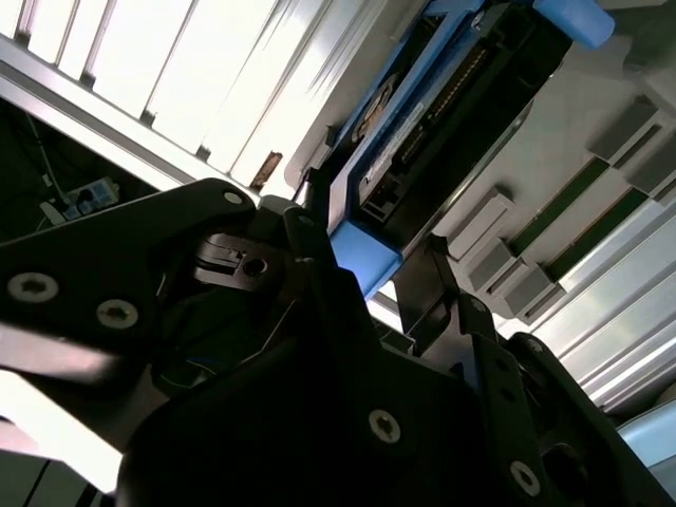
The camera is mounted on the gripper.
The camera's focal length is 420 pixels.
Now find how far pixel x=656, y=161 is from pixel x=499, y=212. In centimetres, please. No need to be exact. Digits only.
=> 9
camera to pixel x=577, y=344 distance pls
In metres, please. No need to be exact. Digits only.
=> 0.34
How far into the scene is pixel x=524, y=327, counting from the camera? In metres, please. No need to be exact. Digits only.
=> 0.33
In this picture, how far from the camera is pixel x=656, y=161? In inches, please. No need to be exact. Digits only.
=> 10
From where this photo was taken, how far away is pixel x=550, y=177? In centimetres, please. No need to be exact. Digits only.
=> 26
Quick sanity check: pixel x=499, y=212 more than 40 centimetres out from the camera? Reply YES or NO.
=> NO.
